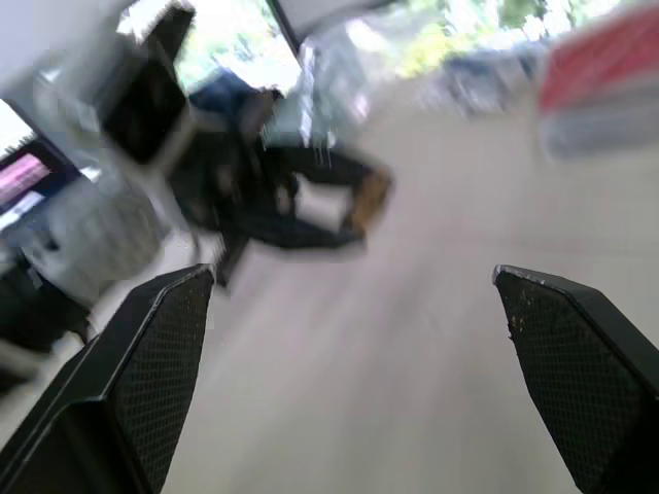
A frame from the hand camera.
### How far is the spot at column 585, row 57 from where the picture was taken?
about 365 millimetres

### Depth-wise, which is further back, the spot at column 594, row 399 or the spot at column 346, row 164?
the spot at column 346, row 164

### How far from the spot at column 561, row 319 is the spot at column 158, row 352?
about 73 millimetres

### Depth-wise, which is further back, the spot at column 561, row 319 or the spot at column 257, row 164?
the spot at column 257, row 164

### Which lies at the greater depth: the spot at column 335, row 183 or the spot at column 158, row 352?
the spot at column 335, row 183

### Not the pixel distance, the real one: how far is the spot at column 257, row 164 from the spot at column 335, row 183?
about 41 millimetres

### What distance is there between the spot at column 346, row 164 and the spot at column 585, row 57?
about 321 millimetres

